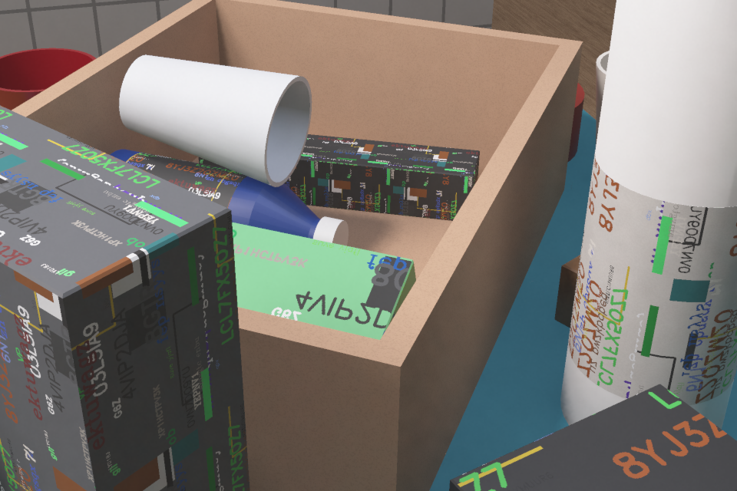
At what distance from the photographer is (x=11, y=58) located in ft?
2.519

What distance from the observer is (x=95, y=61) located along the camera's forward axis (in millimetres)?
692

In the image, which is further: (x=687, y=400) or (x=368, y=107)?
(x=368, y=107)

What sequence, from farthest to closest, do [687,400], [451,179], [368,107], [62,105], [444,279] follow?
[368,107]
[451,179]
[62,105]
[687,400]
[444,279]

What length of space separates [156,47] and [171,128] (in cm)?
12.8

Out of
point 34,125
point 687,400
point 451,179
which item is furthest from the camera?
point 451,179

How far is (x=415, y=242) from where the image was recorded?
723mm

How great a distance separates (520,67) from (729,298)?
0.306 m

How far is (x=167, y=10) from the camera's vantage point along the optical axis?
1009 mm

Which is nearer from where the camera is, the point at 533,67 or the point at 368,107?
the point at 533,67

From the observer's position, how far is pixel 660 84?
44.1cm

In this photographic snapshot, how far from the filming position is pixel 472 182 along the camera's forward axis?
0.730m

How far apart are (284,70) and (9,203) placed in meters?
0.532

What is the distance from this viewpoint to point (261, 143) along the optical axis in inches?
24.12

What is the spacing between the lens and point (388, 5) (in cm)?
107.7

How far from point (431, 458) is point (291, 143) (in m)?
0.251

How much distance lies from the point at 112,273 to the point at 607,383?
1.059 ft

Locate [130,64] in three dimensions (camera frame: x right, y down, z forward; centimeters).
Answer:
(-16.4, -12.5, 71.2)

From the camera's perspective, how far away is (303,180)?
756mm

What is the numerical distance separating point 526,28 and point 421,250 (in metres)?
3.078

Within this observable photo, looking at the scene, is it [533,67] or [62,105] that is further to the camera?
[533,67]

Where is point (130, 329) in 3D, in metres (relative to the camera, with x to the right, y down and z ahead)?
(-0.066, 0.023, 0.288)

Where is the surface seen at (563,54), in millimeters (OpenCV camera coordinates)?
(135, -132, 714)
